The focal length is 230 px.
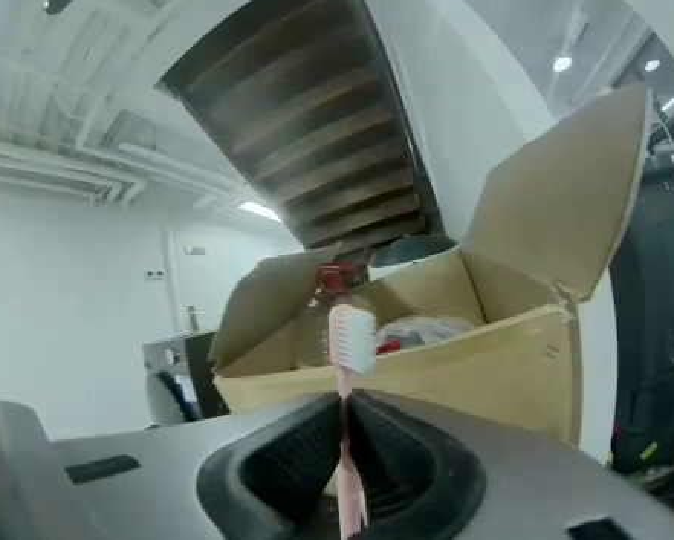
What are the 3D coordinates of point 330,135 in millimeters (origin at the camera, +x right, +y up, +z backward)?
(-49, 960, -1523)

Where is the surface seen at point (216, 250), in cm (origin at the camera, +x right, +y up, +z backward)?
(-160.9, 26.9, -289.9)

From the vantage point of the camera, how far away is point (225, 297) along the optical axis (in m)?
2.828

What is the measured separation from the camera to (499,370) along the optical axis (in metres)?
0.179

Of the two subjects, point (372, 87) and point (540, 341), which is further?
point (372, 87)

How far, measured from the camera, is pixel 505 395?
0.587 feet

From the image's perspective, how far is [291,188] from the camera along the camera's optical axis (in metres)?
1.897

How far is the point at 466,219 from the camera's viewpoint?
1.126 metres

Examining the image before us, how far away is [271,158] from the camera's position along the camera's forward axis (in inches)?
67.35

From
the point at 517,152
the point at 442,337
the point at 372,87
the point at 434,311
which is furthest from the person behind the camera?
the point at 372,87

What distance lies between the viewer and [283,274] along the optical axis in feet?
1.443

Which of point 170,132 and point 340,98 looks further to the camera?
point 170,132

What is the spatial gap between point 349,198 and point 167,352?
169.9cm

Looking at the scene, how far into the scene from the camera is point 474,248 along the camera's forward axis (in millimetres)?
528

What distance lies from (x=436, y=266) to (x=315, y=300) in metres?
0.421

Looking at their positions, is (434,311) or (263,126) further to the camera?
(263,126)

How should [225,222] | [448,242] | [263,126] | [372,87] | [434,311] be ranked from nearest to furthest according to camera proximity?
1. [434,311]
2. [448,242]
3. [372,87]
4. [263,126]
5. [225,222]

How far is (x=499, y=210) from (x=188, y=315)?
279.6 cm

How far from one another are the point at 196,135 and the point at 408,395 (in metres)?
2.175

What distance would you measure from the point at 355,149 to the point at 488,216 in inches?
56.28

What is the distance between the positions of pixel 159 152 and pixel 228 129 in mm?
674

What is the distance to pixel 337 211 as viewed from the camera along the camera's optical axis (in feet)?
6.789

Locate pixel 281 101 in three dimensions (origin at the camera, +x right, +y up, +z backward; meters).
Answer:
(-0.386, 1.159, -1.382)
